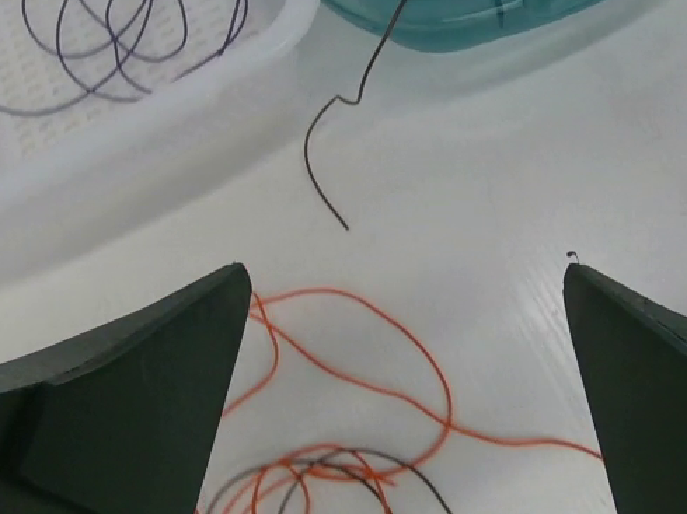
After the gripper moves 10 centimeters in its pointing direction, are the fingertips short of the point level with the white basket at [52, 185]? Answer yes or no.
no
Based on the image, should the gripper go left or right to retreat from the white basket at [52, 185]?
right
